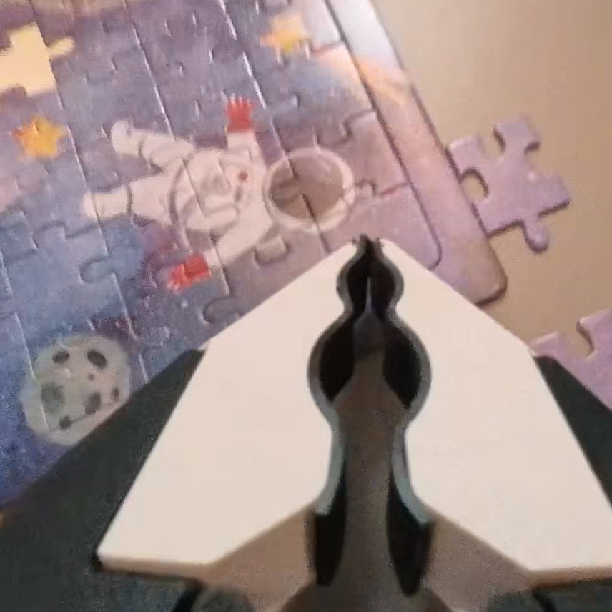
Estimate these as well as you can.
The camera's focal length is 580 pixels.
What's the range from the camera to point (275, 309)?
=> Approximately 107 mm
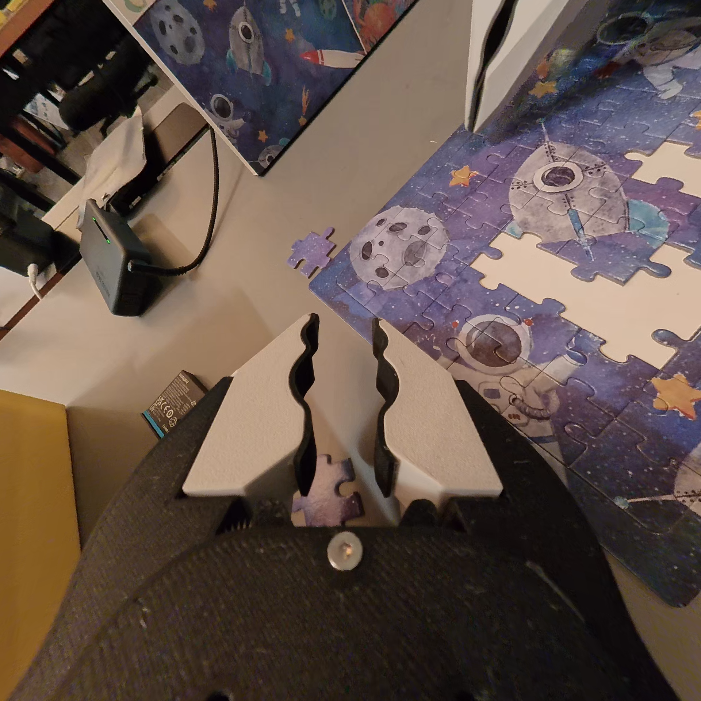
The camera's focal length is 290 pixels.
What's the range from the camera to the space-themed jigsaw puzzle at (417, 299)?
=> Approximately 168 mm
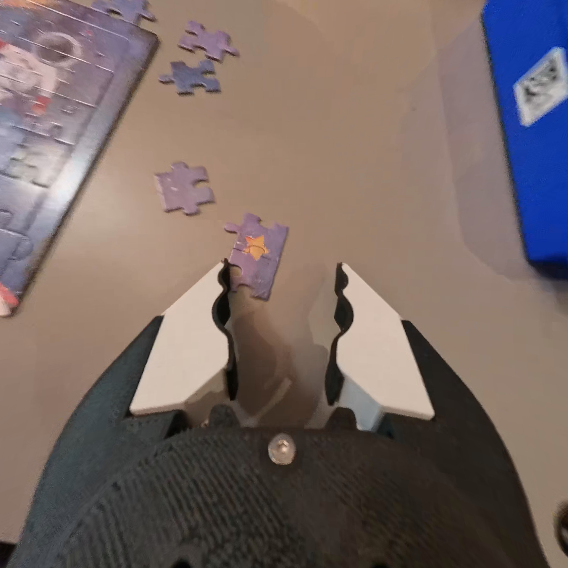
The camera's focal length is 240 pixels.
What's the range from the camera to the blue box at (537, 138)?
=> Approximately 184 mm
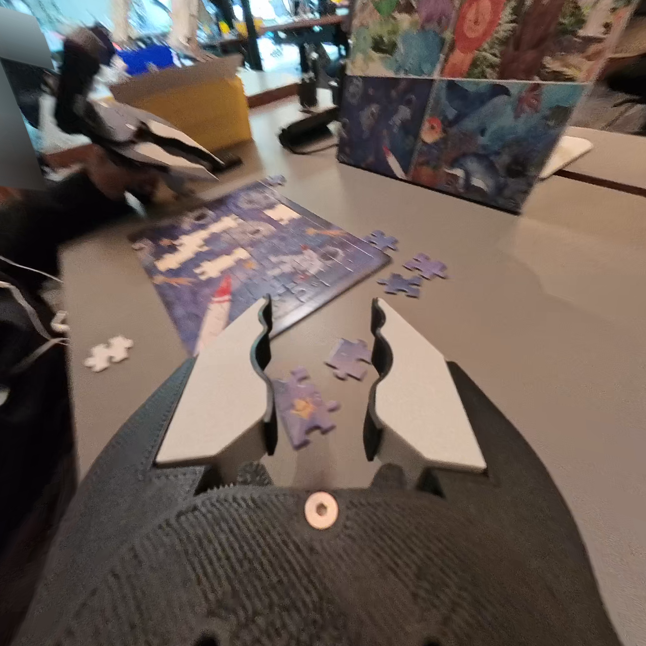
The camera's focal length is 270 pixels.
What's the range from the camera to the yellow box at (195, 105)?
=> Approximately 503 mm
